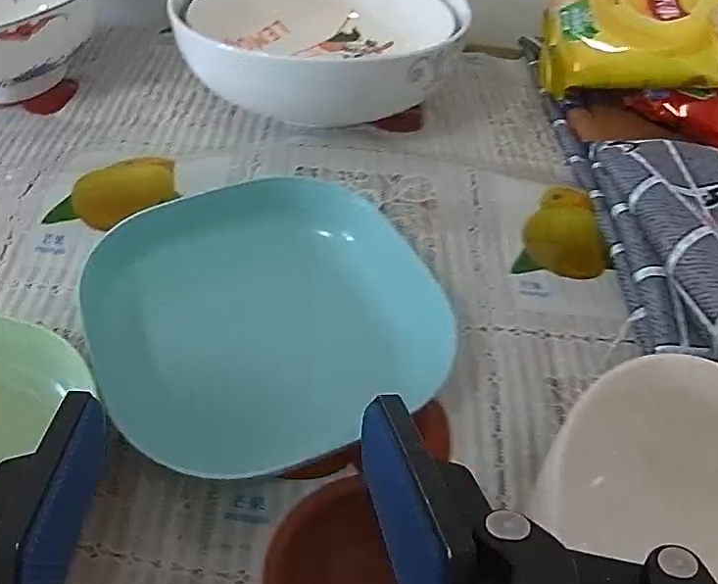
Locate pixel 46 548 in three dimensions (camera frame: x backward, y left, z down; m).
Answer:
(-0.071, 0.042, 0.037)

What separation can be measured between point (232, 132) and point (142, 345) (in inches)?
6.69

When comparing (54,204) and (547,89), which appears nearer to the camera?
(54,204)

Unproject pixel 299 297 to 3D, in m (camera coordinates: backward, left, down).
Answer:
(-0.274, 0.027, 0.002)

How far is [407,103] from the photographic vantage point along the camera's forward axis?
34.5 centimetres

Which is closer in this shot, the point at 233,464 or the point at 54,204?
the point at 233,464

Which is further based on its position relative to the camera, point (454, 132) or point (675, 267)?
point (454, 132)

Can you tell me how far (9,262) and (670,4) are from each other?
1.515 feet

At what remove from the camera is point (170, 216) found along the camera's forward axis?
0.273 meters

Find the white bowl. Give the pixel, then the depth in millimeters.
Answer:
(682, 487), 207 millimeters

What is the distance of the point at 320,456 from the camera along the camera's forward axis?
20.0cm

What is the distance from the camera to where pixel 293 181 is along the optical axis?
0.292 meters

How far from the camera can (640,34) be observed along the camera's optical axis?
0.361 meters

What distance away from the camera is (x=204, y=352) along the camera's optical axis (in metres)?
0.251

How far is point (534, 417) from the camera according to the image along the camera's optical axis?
25.3 cm

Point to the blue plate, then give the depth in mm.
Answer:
(265, 316), 267 mm

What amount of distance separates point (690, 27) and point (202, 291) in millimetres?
363

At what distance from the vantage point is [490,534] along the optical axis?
8.1 cm

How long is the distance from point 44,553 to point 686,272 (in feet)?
0.894
